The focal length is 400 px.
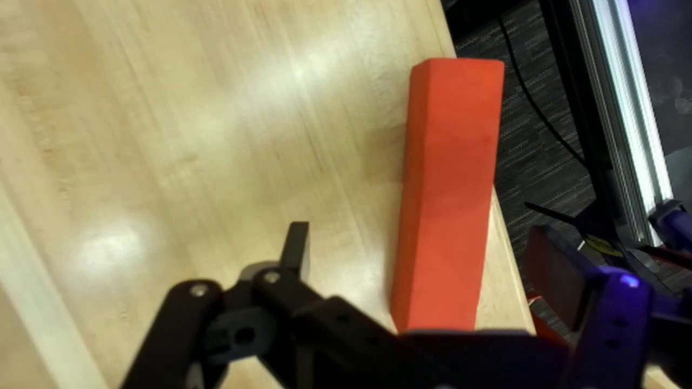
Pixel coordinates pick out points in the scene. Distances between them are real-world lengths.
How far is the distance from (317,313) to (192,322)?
3.0 centimetres

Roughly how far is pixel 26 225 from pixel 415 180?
216 millimetres

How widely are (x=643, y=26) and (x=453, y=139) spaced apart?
22.8cm

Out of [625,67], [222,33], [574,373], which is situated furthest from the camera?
[625,67]

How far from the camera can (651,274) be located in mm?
415

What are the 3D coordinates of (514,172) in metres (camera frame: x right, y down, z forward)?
(0.534, -0.075, 1.262)

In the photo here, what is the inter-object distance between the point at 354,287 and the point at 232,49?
0.153 metres

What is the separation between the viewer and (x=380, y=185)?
0.233m

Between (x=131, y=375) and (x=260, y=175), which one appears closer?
(x=131, y=375)

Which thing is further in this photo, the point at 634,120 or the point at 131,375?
the point at 634,120

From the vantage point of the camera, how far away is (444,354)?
0.284ft

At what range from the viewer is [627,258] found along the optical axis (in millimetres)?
421

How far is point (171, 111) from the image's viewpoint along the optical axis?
0.709ft

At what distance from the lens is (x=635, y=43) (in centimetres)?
30.2

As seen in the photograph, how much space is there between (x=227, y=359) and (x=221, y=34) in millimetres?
168

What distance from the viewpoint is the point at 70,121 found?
213 millimetres

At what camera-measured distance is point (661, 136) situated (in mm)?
327

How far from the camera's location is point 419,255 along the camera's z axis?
0.215 m

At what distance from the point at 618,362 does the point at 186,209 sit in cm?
20.9

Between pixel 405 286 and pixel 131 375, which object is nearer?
pixel 131 375

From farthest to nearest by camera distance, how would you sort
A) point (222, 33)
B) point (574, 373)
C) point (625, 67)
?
point (625, 67), point (222, 33), point (574, 373)

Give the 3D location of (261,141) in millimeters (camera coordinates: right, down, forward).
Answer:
(-48, -30, 223)

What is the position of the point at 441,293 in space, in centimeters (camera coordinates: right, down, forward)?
(5.3, 5.5, 22.1)
